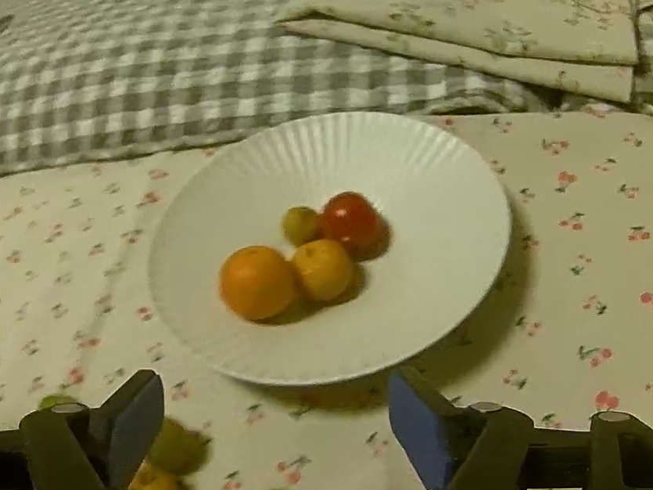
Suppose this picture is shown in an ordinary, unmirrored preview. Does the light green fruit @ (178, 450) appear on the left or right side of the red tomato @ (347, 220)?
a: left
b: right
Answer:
a
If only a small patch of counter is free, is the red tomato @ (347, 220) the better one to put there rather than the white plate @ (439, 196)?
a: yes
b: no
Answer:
a
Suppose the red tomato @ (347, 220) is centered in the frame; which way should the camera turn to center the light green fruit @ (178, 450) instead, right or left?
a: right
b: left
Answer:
b
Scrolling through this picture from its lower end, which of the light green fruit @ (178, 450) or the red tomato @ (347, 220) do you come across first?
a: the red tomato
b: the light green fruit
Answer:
b
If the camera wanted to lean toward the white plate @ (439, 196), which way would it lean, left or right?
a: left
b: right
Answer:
b
